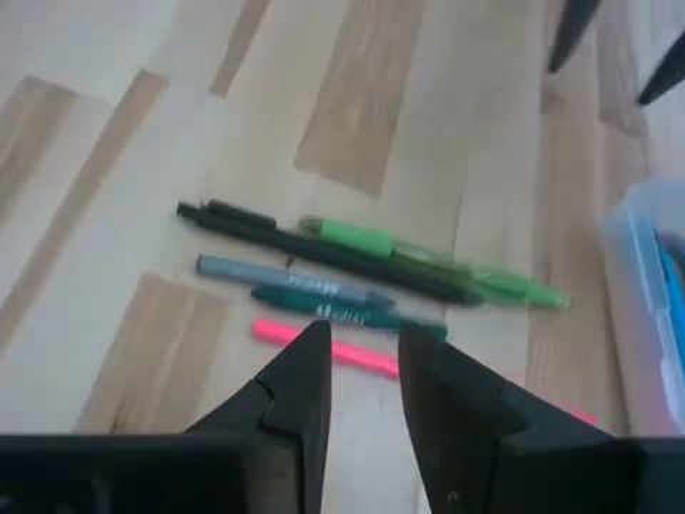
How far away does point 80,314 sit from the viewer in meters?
0.177

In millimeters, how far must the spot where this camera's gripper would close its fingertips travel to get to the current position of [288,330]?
90

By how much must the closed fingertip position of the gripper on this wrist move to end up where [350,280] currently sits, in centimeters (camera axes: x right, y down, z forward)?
(-0.2, -0.9, 10.7)

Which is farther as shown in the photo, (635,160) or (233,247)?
(635,160)

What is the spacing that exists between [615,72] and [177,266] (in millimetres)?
329

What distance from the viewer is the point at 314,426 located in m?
0.070

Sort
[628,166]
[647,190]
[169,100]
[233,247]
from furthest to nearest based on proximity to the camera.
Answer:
[628,166] > [647,190] > [169,100] > [233,247]

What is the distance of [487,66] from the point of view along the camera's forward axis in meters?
0.302

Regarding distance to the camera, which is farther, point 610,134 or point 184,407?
point 610,134

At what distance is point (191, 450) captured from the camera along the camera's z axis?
0.034 meters

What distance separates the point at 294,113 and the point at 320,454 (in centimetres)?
19.9

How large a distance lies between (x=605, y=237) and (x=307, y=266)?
167 mm

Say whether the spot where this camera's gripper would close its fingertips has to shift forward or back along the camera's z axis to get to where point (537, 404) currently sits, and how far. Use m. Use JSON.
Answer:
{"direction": "back", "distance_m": 0.041}

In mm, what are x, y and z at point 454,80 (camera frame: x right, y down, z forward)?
(68, -108, 288)

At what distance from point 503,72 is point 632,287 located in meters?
0.158

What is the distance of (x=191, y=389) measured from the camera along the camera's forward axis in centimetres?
17.8

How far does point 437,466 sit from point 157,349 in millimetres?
134

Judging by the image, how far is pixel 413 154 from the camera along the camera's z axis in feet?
0.838

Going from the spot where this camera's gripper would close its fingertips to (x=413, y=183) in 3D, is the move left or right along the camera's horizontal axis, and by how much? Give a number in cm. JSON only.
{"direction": "right", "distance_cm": 3.2}

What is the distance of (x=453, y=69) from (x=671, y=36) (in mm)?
214

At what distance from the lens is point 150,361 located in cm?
17.8

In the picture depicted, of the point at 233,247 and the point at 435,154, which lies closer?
the point at 233,247

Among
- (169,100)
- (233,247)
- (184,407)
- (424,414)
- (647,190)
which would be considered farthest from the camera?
(647,190)

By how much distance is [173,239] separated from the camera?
7.86 inches

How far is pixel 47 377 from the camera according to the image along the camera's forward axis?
0.543ft

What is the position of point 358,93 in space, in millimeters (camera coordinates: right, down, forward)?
(9, -92, 263)

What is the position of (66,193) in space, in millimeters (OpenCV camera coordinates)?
(-119, -27, 194)
